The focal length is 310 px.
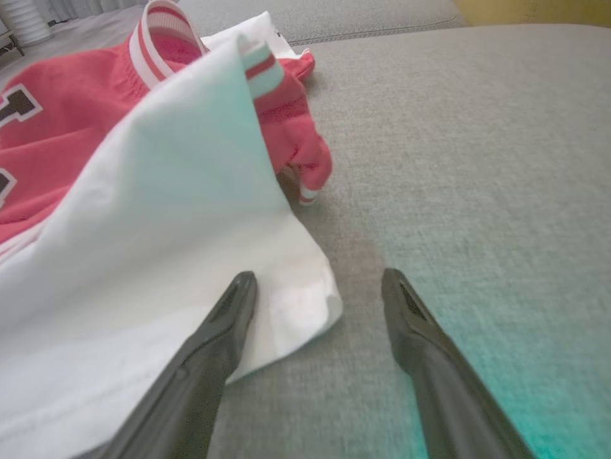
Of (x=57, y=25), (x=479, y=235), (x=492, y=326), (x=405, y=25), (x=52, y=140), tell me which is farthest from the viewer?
(x=57, y=25)

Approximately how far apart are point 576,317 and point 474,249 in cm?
3.5

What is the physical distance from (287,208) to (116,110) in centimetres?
9.7

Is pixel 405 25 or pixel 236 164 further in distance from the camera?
pixel 405 25

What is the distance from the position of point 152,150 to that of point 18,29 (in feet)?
11.163

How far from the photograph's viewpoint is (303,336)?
0.090 meters

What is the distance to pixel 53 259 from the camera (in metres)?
0.098

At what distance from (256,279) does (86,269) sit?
5.5cm

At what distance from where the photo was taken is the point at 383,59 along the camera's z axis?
233 millimetres

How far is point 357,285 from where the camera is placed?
0.334ft

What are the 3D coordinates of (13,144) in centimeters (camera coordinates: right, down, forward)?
(-13.6, -4.0, 14.8)

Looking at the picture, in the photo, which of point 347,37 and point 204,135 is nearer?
point 204,135

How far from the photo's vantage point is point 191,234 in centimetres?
11.1

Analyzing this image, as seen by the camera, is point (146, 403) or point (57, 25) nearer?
point (146, 403)

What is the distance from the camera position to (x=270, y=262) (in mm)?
110

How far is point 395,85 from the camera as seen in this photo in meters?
0.195

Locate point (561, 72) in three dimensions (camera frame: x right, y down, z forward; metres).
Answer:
(0.159, -0.097, 0.192)

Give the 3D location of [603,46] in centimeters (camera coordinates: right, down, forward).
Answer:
(22.3, -13.7, 22.8)

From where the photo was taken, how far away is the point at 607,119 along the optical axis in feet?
0.498

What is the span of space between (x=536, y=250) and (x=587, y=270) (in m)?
0.016

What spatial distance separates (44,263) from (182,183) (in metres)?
0.049

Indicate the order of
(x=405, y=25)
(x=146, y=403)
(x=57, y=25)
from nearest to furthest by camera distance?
(x=146, y=403) → (x=405, y=25) → (x=57, y=25)

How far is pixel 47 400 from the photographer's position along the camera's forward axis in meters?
0.087
